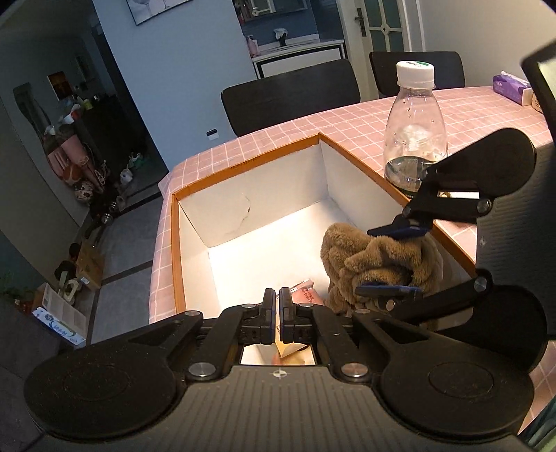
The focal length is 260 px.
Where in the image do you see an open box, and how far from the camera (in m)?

[245, 166], 0.33 m

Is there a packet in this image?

yes

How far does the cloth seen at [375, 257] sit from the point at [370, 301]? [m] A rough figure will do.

0.03 m

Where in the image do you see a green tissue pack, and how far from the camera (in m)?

green tissue pack not found

